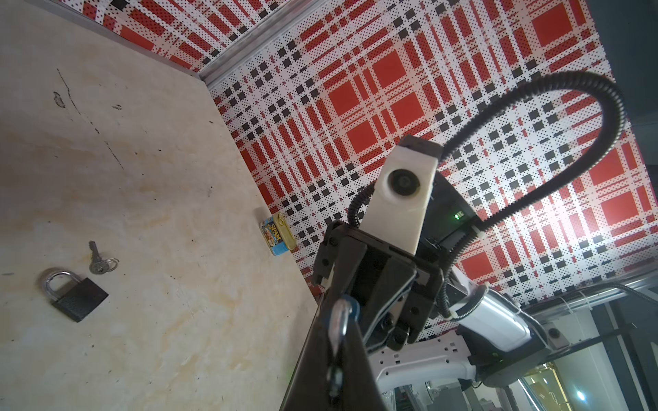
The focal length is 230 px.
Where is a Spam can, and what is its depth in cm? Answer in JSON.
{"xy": [275, 228], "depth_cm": 59.6}
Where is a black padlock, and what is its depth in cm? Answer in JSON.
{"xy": [78, 301], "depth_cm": 23.5}
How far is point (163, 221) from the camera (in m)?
0.37
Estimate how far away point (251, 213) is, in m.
0.59
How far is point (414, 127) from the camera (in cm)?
64.9
